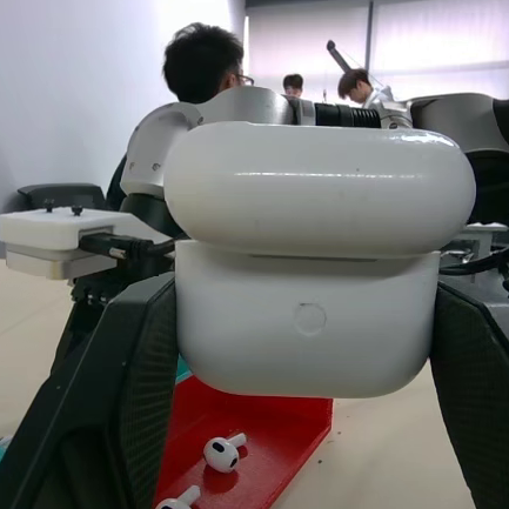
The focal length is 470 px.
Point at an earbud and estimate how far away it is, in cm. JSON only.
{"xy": [220, 451], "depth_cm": 26.8}
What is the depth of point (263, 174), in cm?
7.5
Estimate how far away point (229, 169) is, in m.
0.076
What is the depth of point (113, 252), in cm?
21.1
